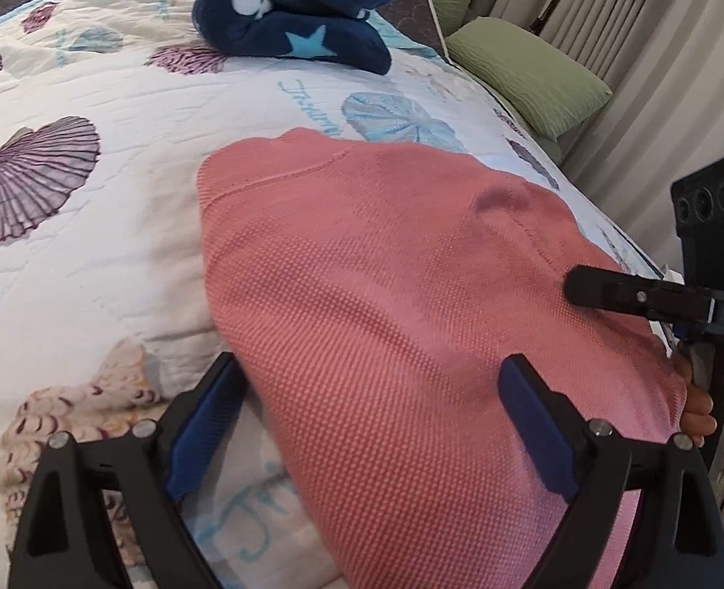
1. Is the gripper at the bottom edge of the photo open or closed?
It is open.
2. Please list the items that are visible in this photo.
Pink fabric, patterned quilt, navy folded item, green pillow, curtain, grippers
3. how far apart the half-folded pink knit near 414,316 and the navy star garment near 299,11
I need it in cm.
30.0
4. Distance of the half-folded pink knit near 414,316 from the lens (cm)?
10.6
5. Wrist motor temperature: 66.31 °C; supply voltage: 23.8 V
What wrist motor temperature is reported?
The reported wrist motor temperature is 66.31 °C.
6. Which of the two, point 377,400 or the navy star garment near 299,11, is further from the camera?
navy star garment near 299,11
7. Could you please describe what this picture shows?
A pink knitted fabric lies on a bed with a white seashell-patterned quilt, with gripper jaws in the foreground and a navy folded item and a green pillow in the background.
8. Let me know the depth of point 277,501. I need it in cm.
8.5
